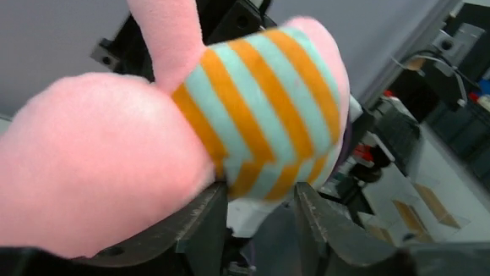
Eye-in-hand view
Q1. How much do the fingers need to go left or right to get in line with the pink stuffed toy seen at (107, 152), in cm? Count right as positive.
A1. -5.0

